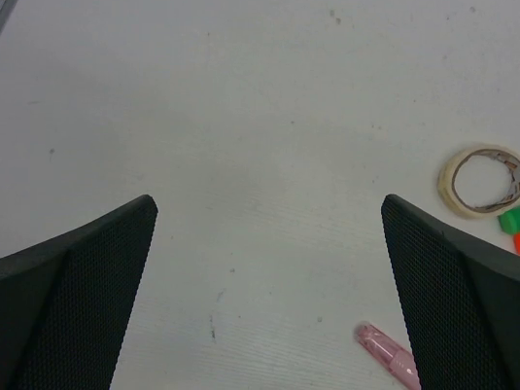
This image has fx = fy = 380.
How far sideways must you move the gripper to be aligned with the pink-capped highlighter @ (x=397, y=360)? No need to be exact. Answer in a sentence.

The left/right gap between the gripper fingers and the pink-capped highlighter @ (x=397, y=360) measures 11 cm to the right.

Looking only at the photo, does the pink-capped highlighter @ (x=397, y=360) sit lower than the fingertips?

Yes.

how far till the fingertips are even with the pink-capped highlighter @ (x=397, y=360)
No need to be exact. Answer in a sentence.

The axial distance from the jaws to the pink-capped highlighter @ (x=397, y=360) is 1 cm.

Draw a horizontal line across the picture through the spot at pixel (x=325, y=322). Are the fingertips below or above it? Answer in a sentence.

The fingertips appear above the spot at pixel (x=325, y=322) in the picture.

